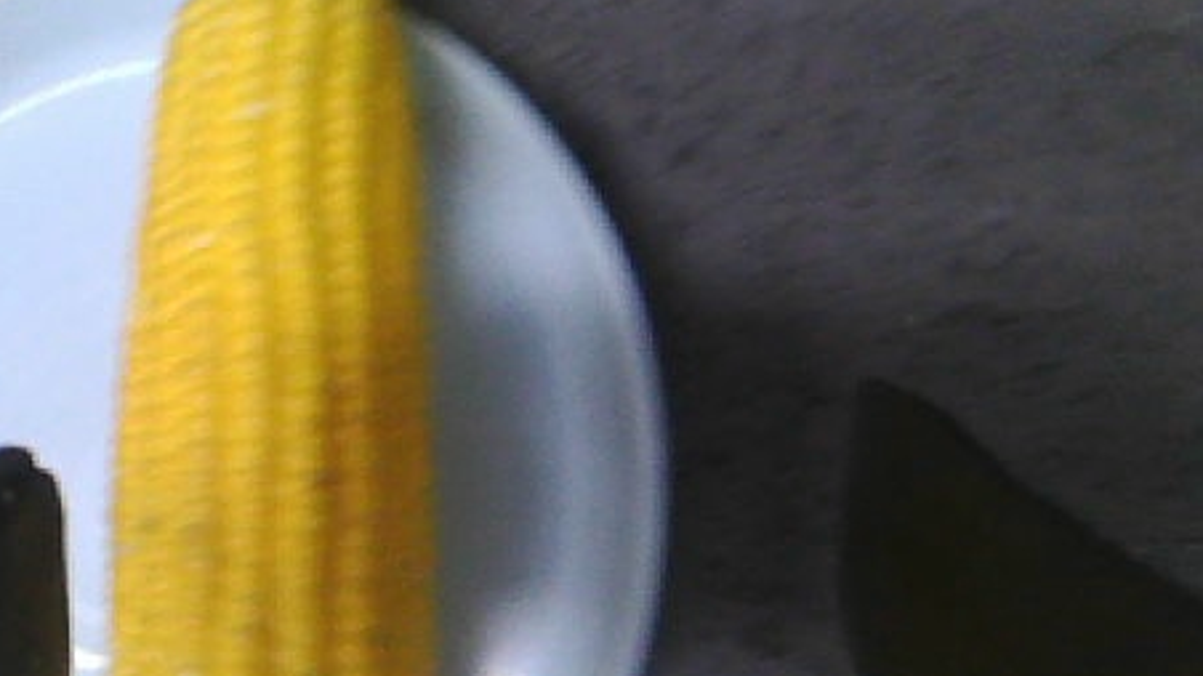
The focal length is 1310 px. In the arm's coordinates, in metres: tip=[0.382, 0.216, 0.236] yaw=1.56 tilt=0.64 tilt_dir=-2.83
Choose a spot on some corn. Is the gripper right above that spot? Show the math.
Corn: at (275, 672)
Where the gripper would land: (608, 518)
Offset right in the picture ~ -0.040 m
Offset up in the picture ~ -0.018 m
Picture right, in the arm's axes = (cos(yaw), sin(yaw)) = (cos(1.56), sin(1.56)) = (0.011, 1.000)
Picture up, in the arm's axes = (-sin(yaw), cos(yaw)) = (-1.000, 0.011)
Move = offset right * picture right + offset up * picture up = -0.040 * (0.011, 1.000) + (-0.018) * (-1.000, 0.011) = (0.018, -0.040) m
Target = tip + move = (0.382, 0.216) + (0.018, -0.040) = (0.400, 0.176) m
Distance to move = sqrt(0.018**2 + (-0.040)**2) = 0.044 m
Lined up (within 0.02 m)? 0.044 >= 0.02, so no
